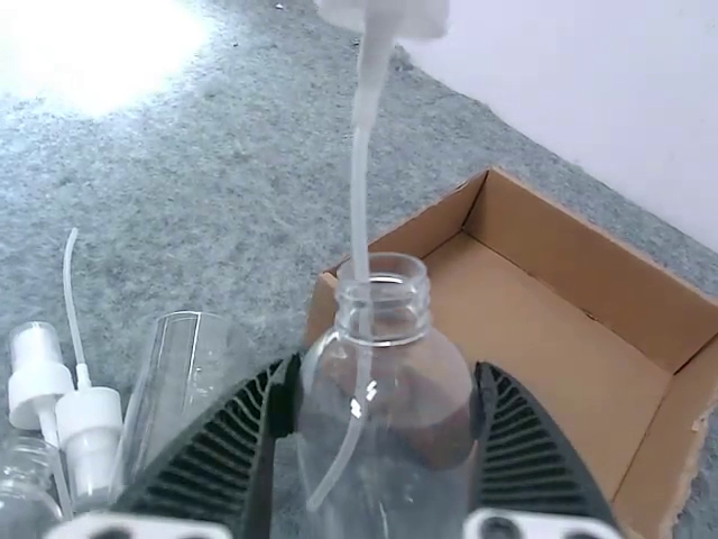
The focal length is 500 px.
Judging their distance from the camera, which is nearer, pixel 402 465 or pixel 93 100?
pixel 402 465

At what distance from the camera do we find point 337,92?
444 mm

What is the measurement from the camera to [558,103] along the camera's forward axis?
43.1 centimetres

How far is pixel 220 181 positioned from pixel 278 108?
0.108 metres

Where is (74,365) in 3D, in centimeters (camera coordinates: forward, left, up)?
(22.3, 13.0, -4.2)

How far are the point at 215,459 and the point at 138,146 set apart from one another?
301mm

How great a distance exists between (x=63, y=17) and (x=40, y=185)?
0.781ft

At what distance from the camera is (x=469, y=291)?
303 mm

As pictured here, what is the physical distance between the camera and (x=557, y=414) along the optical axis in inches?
10.03

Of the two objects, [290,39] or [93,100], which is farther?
[290,39]

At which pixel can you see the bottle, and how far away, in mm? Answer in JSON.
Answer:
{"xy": [381, 303], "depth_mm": 116}

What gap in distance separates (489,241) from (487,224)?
1.3 centimetres

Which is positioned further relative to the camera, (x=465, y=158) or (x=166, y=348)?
(x=465, y=158)

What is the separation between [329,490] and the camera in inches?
4.82

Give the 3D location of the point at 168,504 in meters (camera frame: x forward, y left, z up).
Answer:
(0.081, 0.032, -0.037)

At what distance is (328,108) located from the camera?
1.384 ft

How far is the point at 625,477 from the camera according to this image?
23.6cm

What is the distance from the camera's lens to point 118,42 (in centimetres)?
42.9
